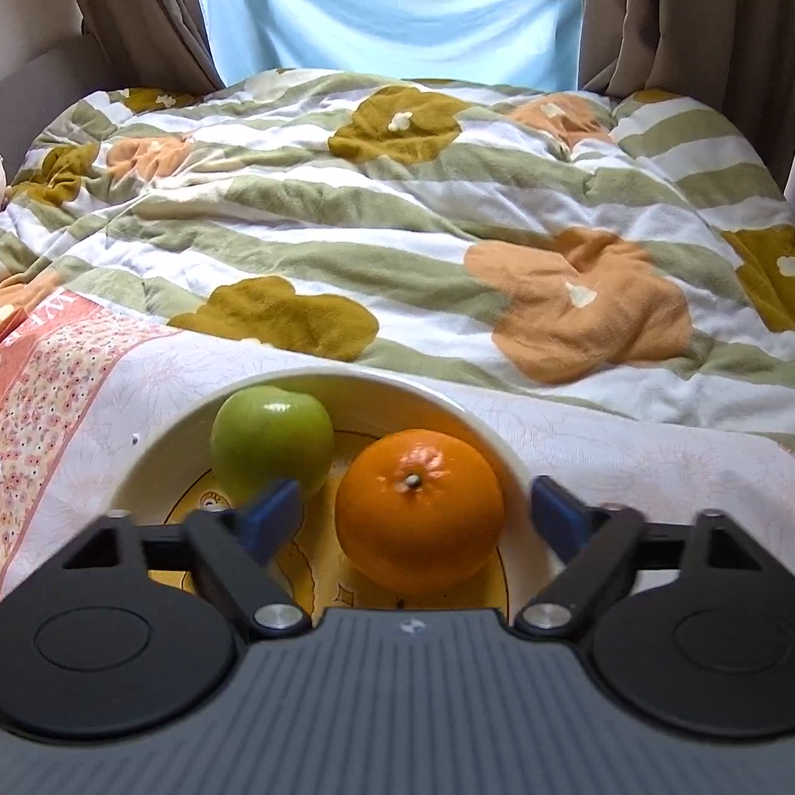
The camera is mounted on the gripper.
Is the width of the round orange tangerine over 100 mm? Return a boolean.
False
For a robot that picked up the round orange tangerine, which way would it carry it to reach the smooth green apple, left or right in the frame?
left
